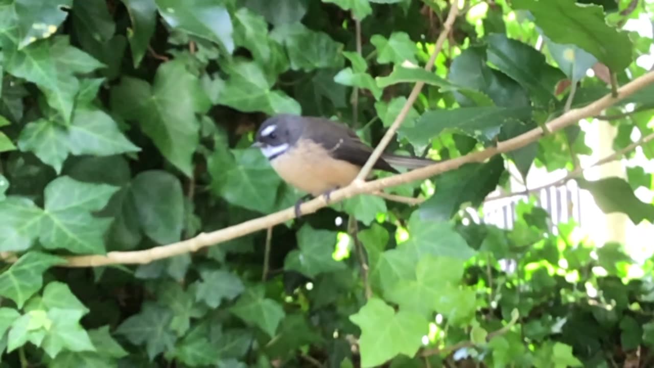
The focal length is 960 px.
The range from the camera to the bird at (x=320, y=153) is 80.5 cm.
The distance between the lens and the thin branch at (x=468, y=342) is 72.0 cm.
In the real scene, the thin branch at (x=468, y=342) and the bird at (x=320, y=153) are separated by 20.1 cm, point to point.
The estimated width of the thin branch at (x=468, y=342) is 0.4 cm.
